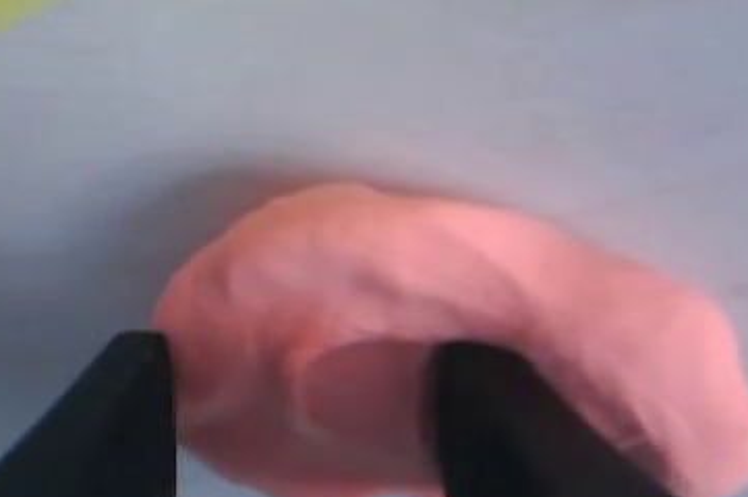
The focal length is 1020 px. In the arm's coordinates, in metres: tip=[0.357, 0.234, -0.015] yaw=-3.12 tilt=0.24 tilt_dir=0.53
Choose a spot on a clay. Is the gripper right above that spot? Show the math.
Clay: pixel (303, 319)
Going straight down, the gripper lands at: (317, 410)
Offset right in the picture ≈ -0.002 m
Offset up in the picture ≈ 0.012 m
Picture right, in the arm's axes = (cos(yaw), sin(yaw)) = (cos(-3.12), sin(-3.12)) = (-1.000, -0.022)
Picture up, in the arm's axes = (-sin(yaw), cos(yaw)) = (0.022, -1.000)
Move = offset right × picture right + offset up × picture up = -0.002 × (-1.000, -0.022) + 0.012 × (0.022, -1.000) = (0.002, -0.012) m
Goal = tip + move = (0.357, 0.234) + (0.002, -0.012) = (0.359, 0.222) m
Distance to move = √(0.002² + (-0.012)²) = 0.012 m
Lined up (within 0.02 m)? 0.012 < 0.02, so yes
